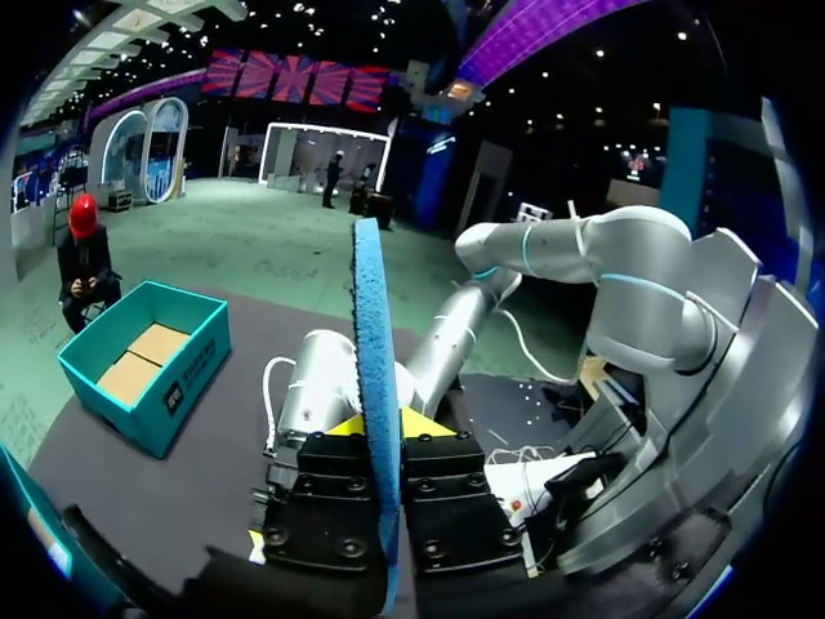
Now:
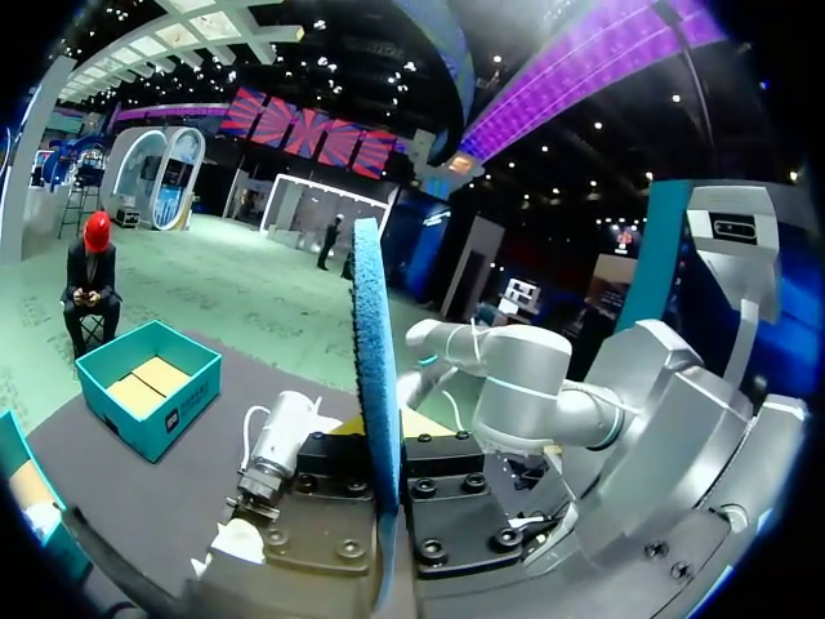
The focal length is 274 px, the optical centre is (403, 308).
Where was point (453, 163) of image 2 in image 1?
[451, 90]
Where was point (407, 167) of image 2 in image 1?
[404, 98]
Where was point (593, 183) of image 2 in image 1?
[599, 110]
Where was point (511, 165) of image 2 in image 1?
[511, 91]
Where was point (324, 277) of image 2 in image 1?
[331, 215]
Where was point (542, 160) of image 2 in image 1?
[543, 85]
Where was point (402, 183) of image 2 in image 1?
[401, 114]
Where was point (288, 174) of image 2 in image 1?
[279, 122]
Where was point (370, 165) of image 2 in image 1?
[364, 100]
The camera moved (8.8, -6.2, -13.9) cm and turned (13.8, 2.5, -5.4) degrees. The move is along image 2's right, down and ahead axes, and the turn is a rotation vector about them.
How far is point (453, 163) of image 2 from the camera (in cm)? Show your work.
In image 1: (451, 90)
Lens distortion: too large to triangulate
Depth ≈ 619.3 cm
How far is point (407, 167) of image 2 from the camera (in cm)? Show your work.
In image 1: (404, 98)
Lens distortion: too large to triangulate
Depth ≈ 633.8 cm
